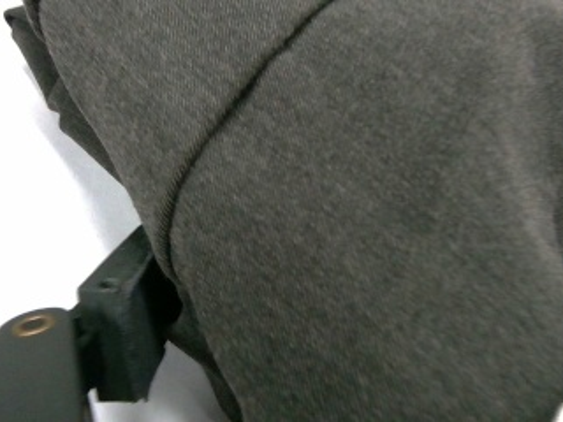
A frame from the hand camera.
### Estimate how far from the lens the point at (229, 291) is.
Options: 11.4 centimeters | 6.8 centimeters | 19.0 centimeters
6.8 centimeters

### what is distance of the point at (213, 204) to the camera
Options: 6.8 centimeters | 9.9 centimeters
6.8 centimeters

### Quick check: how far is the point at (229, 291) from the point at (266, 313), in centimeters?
0.8 centimeters

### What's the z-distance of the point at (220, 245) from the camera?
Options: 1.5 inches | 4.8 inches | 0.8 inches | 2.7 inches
2.7 inches

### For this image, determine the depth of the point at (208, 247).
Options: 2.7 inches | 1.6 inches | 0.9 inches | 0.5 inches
2.7 inches

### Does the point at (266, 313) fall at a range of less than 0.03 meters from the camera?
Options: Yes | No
No

